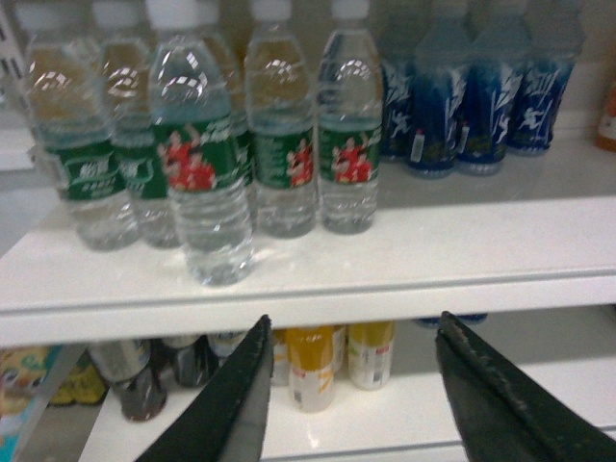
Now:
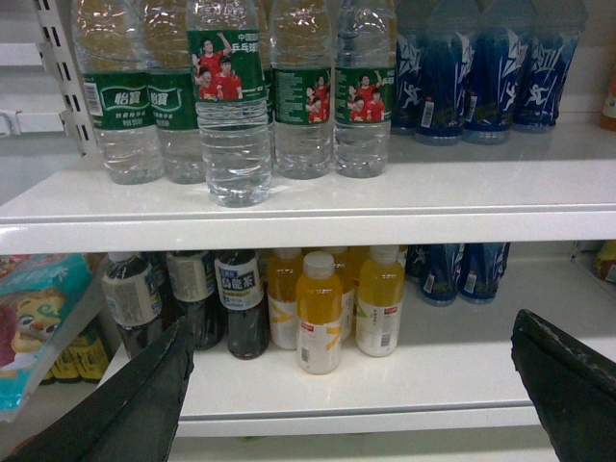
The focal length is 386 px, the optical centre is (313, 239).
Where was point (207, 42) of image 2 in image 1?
[174, 134]
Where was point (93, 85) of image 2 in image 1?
[56, 158]
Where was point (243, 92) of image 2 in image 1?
[217, 181]
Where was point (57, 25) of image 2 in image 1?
[15, 55]
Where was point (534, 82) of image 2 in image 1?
[528, 105]
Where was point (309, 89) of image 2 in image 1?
[290, 154]
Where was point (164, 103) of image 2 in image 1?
[134, 174]
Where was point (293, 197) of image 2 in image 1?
[277, 267]
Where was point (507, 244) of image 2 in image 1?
hidden
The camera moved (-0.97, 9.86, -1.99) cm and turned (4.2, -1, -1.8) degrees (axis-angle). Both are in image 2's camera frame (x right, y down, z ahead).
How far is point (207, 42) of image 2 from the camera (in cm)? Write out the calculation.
Match in image 1: (174, 134)
Lens distortion: small
With the camera's turn undone = (174, 134) rotated by (-4.2, 1, 1.8) degrees = (187, 160)
Shift in y = 160 − 42 = 118 px
Pixels from centre = 160 − 239 = -79 px
Depth = (focal length × move down − pixels from centre × move ahead) ÷ shift = (386 × 9.86 − (-79) × (-1.99)) ÷ 118 = (3805.96 − 157.21) ÷ 118 = 3648.75 ÷ 118 = 30.9 cm
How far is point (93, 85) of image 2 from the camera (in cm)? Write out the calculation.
Match in image 1: (56, 158)
Lens distortion: small
With the camera's turn undone = (56, 158) rotated by (-4.2, 1, 1.8) degrees = (71, 180)
Shift in y = 180 − 85 = 95 px
Pixels from centre = 180 − 239 = -59 px
Depth = (focal length × move down − pixels from centre × move ahead) ÷ shift = (386 × 9.86 − (-59) × (-1.99)) ÷ 95 = (3805.96 − 117.41) ÷ 95 = 3688.55 ÷ 95 = 38.8 cm
